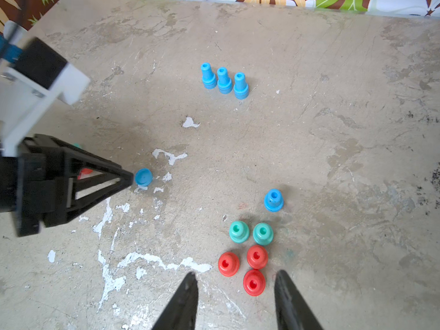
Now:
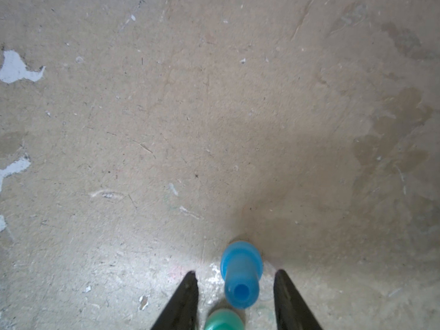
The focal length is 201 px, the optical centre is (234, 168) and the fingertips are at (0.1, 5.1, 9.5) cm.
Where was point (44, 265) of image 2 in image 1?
[183, 196]
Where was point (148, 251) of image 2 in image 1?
[230, 194]
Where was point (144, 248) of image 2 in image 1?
[229, 193]
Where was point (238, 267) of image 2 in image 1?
[271, 205]
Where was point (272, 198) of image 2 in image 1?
[289, 177]
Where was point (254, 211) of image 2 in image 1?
[280, 182]
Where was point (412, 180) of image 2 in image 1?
[356, 175]
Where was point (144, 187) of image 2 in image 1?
[232, 168]
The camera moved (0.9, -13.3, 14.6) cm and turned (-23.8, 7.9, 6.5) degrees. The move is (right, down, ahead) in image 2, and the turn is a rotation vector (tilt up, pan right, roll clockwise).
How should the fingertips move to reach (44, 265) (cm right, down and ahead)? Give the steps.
Same point in image 1: (183, 196)
Lens distortion: small
Corrected for the turn = (183, 196) rotated by (23.8, -7.9, -6.5) degrees = (149, 118)
Disparity in y = 118 − 265 = -147 px
Pixels from centre = 118 − 168 = -50 px
Depth = (focal length × move down − pixels from centre × move ahead) ÷ disparity = (201 × (-13.3) − (-50) × 14.6) ÷ (-147) = (-2673.3 − (-730)) ÷ (-147) = -1943.3 ÷ (-147) = 13.2 cm
Right of the camera ≈ -12.5 cm
Down from the camera ≈ 6.0 cm
Offset = (right, down, depth) − fingertips = (-12.5, 6.0, 13.2) − (0.1, 5.1, 9.5) = (-12.6, 0.9, 3.7) cm
Would closing now pinch that exact spot? no
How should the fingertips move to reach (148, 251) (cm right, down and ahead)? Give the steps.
Same point in image 1: (230, 194)
Lens distortion: small
Corrected for the turn = (230, 194) rotated by (23.8, -7.9, -6.5) degrees = (199, 111)
Disparity in y = 111 − 251 = -140 px
Pixels from centre = 111 − 168 = -57 px
Depth = (focal length × move down − pixels from centre × move ahead) ÷ disparity = (201 × (-13.3) − (-57) × 14.6) ÷ (-140) = (-2673.3 − (-832.2)) ÷ (-140) = -1841.1 ÷ (-140) = 13.2 cm
Right of the camera ≈ -5.6 cm
Down from the camera ≈ 5.1 cm
Offset = (right, down, depth) − fingertips = (-5.6, 5.1, 13.2) − (0.1, 5.1, 9.5) = (-5.7, 0.0, 3.7) cm
Would closing now pinch that exact spot? no
